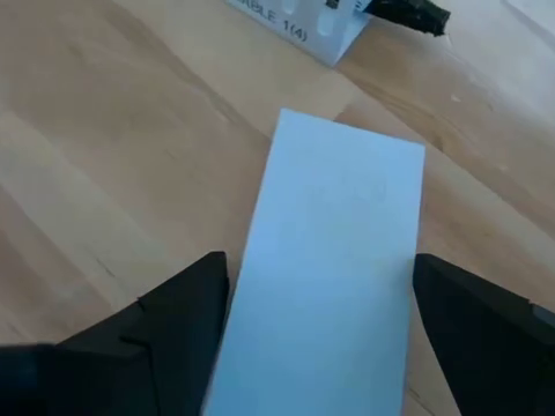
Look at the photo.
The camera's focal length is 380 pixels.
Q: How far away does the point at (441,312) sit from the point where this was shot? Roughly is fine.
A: I'd estimate 4 in.
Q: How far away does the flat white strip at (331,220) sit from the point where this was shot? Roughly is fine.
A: I'd estimate 4 in.
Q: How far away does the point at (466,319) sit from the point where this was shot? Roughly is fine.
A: I'd estimate 3 in.
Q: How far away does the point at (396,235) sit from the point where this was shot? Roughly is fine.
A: I'd estimate 4 in.
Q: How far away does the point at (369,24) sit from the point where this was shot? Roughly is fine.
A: I'd estimate 6 in.
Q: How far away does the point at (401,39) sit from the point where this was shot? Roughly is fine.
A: I'd estimate 6 in.
